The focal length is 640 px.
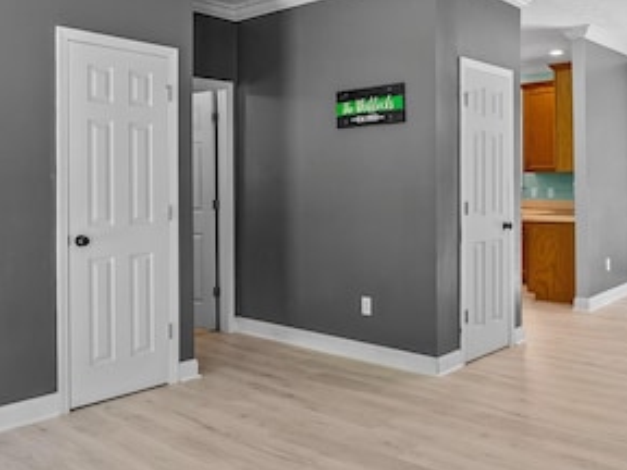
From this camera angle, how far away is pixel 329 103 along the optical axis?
4685 mm

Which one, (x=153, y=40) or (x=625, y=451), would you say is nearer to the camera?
(x=625, y=451)

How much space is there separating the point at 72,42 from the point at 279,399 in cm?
230

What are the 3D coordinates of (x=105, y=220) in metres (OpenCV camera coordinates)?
(-1.16, -0.10, 3.80)

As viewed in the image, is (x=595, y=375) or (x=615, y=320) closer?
(x=595, y=375)

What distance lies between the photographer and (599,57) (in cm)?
607

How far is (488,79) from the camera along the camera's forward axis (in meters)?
4.53

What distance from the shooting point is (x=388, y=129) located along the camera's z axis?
435cm

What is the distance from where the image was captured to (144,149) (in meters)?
3.92

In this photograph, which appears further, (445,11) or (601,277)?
(601,277)

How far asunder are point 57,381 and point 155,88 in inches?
68.4

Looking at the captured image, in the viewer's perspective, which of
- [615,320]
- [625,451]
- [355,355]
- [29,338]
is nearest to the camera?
[625,451]

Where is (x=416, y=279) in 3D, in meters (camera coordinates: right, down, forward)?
(0.70, 0.28, 4.25)

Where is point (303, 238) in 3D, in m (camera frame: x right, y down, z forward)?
(-0.05, 0.01, 4.92)

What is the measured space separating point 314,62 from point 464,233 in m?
1.71

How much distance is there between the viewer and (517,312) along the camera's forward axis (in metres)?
4.94

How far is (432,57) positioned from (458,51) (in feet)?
0.96

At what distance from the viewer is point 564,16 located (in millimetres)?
5380

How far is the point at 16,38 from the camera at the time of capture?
11.2 feet

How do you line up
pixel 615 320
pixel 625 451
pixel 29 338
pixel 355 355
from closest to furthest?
1. pixel 625 451
2. pixel 29 338
3. pixel 355 355
4. pixel 615 320

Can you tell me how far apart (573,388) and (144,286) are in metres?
2.64

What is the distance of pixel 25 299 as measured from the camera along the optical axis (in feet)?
11.7

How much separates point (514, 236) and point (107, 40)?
3.15 m
